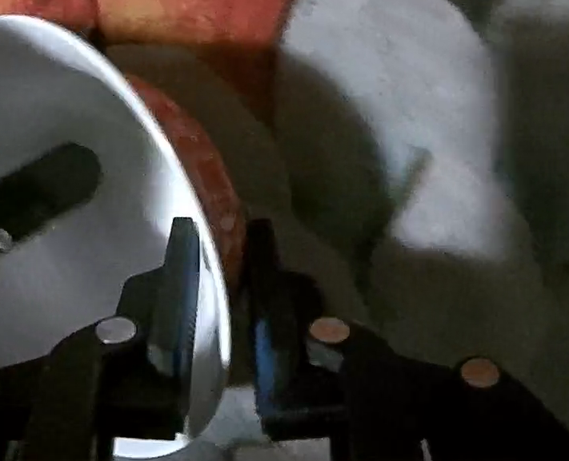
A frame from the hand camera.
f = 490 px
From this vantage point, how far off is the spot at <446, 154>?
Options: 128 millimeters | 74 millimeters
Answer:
128 millimeters
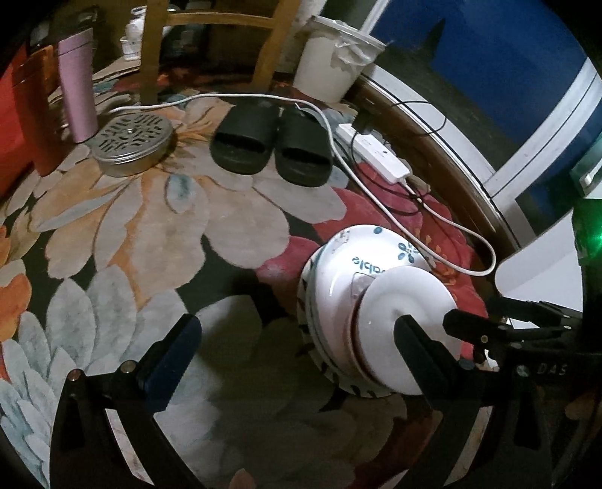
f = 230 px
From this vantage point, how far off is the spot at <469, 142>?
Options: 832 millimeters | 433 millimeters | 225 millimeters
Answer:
433 millimeters
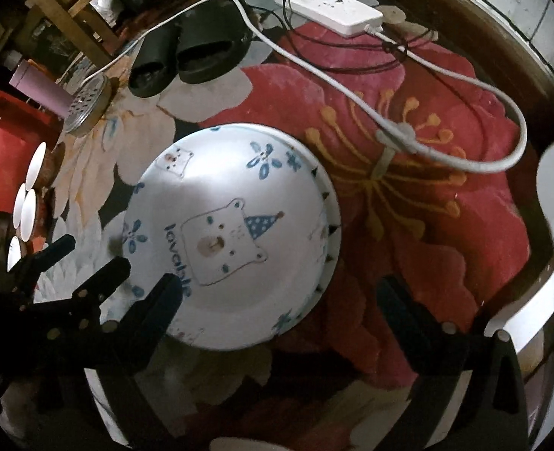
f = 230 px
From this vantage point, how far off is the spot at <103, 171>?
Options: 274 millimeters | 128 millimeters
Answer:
274 millimeters
